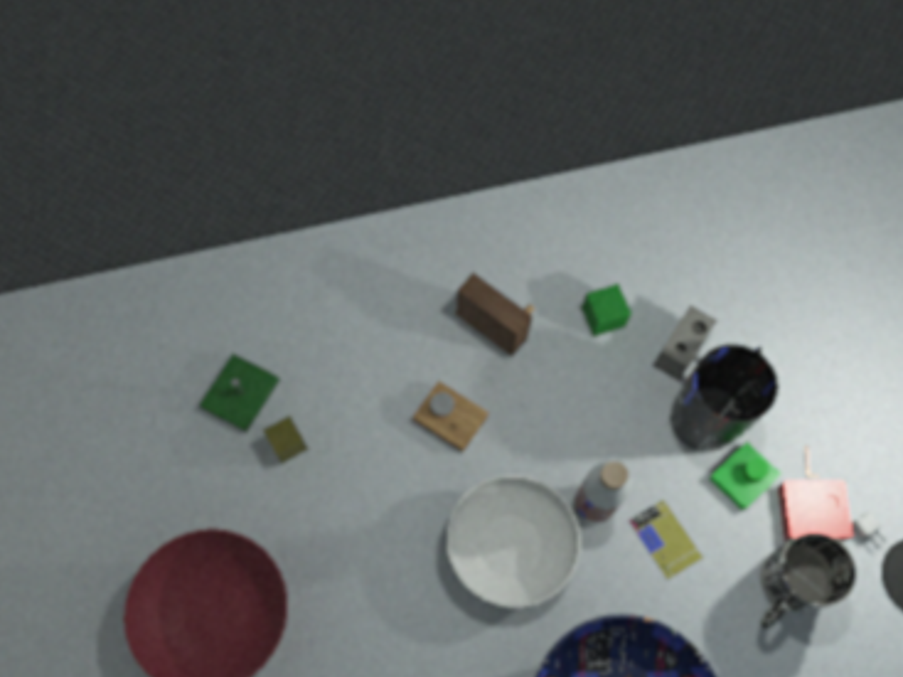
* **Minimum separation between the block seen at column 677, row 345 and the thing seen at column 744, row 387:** 0.011m
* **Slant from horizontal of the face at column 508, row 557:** 0 degrees
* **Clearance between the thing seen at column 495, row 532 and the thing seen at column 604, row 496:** 0.013m
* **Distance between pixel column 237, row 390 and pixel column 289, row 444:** 0.100m
